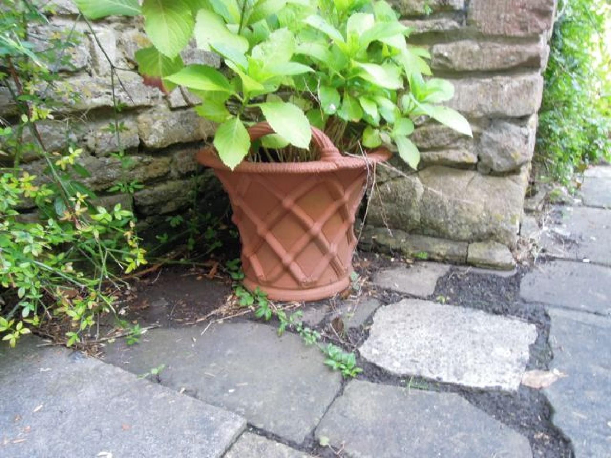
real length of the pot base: 0.24 meters
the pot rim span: 0.43 meters
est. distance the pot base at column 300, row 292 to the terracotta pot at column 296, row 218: 0.19 meters
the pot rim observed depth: 1.43 meters
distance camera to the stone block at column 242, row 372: 1.33 meters
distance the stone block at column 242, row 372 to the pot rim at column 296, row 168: 0.44 meters
